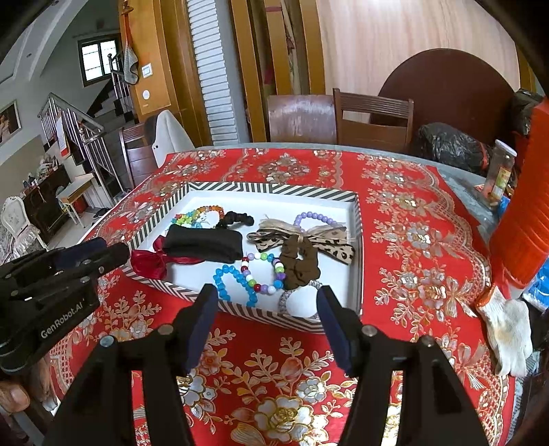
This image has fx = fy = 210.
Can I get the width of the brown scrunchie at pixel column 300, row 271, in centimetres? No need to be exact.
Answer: 4 centimetres.
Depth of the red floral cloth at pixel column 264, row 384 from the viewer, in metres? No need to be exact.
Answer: 0.16 metres.
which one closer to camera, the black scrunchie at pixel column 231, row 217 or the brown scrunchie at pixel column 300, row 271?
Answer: The brown scrunchie.
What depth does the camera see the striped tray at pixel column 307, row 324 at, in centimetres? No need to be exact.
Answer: 18 centimetres.
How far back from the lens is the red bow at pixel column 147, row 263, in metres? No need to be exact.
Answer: 0.23 metres.
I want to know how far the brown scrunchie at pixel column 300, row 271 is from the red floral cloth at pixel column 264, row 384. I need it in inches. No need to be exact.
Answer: 5 inches.
